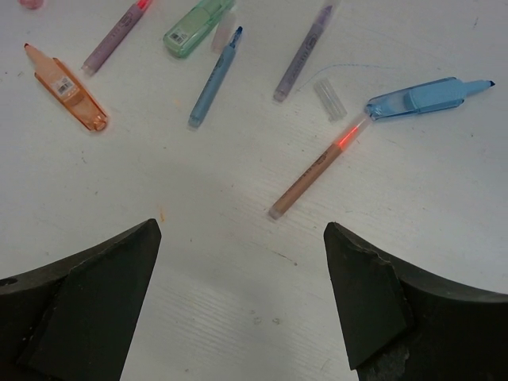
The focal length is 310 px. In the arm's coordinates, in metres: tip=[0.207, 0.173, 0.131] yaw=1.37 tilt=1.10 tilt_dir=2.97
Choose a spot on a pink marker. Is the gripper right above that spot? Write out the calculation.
Pink marker: pixel (131, 17)
Spot straight below the gripper: (253, 244)
Error right in the image: about -0.119 m
Error up in the image: about 0.212 m
Image right, in the arm's axes = (cos(yaw), sin(yaw)) = (cos(1.37), sin(1.37)) = (0.199, 0.980)
Image up, in the arm's axes = (-sin(yaw), cos(yaw)) = (-0.980, 0.199)
Move = error right * image right + error up * image up = -0.119 * (0.199, 0.980) + 0.212 * (-0.980, 0.199) = (-0.231, -0.074) m
Target = tip + move = (0.207, 0.173) + (-0.231, -0.074) = (-0.024, 0.099) m
Distance to move = sqrt((-0.231)^2 + (-0.074)^2) = 0.243 m
Lined up (within 0.02 m)? 0.243 >= 0.02, so no
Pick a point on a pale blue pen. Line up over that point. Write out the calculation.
Pale blue pen: pixel (205, 99)
Spot straight below the gripper: (253, 244)
Error right in the image: about -0.044 m
Error up in the image: about 0.127 m
Image right, in the arm's axes = (cos(yaw), sin(yaw)) = (cos(1.37), sin(1.37)) = (0.199, 0.980)
Image up, in the arm's axes = (-sin(yaw), cos(yaw)) = (-0.980, 0.199)
Move = error right * image right + error up * image up = -0.044 * (0.199, 0.980) + 0.127 * (-0.980, 0.199) = (-0.133, -0.018) m
Target = tip + move = (0.207, 0.173) + (-0.133, -0.018) = (0.074, 0.155) m
Distance to move = sqrt((-0.133)^2 + (-0.018)^2) = 0.134 m
Lined up before the move (within 0.02 m)? 0.134 >= 0.02, so no
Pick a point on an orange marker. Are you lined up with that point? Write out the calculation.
Orange marker: pixel (57, 78)
Spot straight below the gripper: (253, 244)
Error right in the image: about -0.179 m
Error up in the image: about 0.145 m
Image right, in the arm's axes = (cos(yaw), sin(yaw)) = (cos(1.37), sin(1.37)) = (0.199, 0.980)
Image up, in the arm's axes = (-sin(yaw), cos(yaw)) = (-0.980, 0.199)
Move = error right * image right + error up * image up = -0.179 * (0.199, 0.980) + 0.145 * (-0.980, 0.199) = (-0.178, -0.147) m
Target = tip + move = (0.207, 0.173) + (-0.178, -0.147) = (0.029, 0.026) m
Distance to move = sqrt((-0.178)^2 + (-0.147)^2) = 0.231 m
Lined up (within 0.02 m)? 0.231 >= 0.02, so no
